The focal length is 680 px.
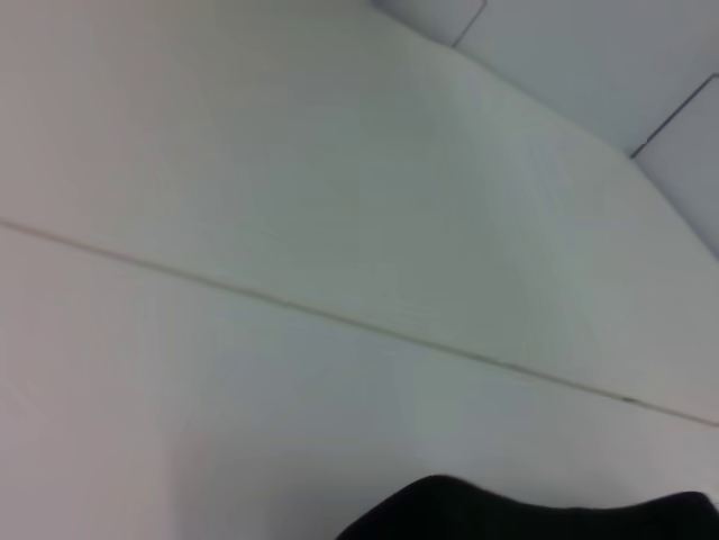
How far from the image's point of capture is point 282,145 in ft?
1.416

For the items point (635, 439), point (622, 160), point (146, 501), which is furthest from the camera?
point (622, 160)

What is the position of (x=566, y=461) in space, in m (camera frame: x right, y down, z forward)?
(0.114, 0.099, 0.367)

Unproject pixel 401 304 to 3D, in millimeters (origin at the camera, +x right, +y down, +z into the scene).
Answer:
(28, 16, 382)

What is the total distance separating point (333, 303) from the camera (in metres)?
0.347

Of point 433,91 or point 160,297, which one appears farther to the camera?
point 433,91

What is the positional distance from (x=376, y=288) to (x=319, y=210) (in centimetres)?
6.1

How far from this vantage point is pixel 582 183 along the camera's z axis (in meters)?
0.791

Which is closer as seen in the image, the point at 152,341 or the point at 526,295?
the point at 152,341

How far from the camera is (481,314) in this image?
429 mm

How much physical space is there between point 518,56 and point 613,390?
58.8 cm

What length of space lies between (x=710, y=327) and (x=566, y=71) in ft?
1.387

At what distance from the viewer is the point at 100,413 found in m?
0.229

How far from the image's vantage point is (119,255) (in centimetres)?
28.4

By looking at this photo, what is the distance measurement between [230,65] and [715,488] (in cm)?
42.6

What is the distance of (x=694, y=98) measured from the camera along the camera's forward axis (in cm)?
99.2

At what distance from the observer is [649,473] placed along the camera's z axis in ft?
1.348

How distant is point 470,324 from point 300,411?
16.2cm

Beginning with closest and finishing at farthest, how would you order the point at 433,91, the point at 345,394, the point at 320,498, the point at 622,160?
the point at 320,498
the point at 345,394
the point at 433,91
the point at 622,160

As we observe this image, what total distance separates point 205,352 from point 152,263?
4.7 centimetres

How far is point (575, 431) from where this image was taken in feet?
1.296

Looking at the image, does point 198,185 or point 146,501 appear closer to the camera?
point 146,501

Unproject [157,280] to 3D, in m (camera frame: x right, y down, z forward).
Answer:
(-0.081, 0.002, 0.287)
